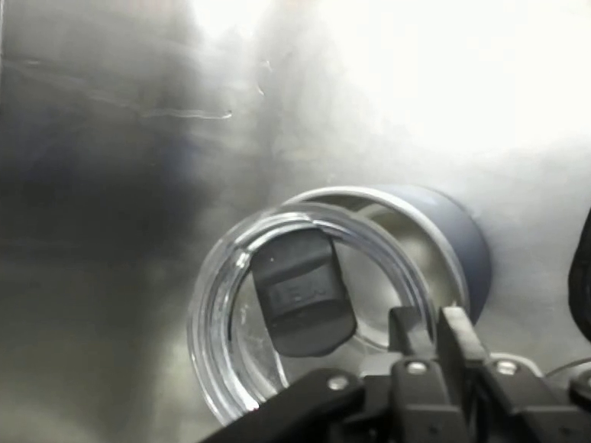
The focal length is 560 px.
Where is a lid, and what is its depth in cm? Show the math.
Pixel: (238, 341)
Endpoints: (188, 336), (411, 259)
Size in the image = √((411 − 188)² + (336 − 259)²) = 236 px
Real size ≈ 8.9 cm
Distance from the camera = focal length × real size / size in the image = 560 × 8.9 / 236 = 21.1 cm
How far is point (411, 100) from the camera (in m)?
0.29
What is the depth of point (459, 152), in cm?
28.4
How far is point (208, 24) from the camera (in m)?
0.31
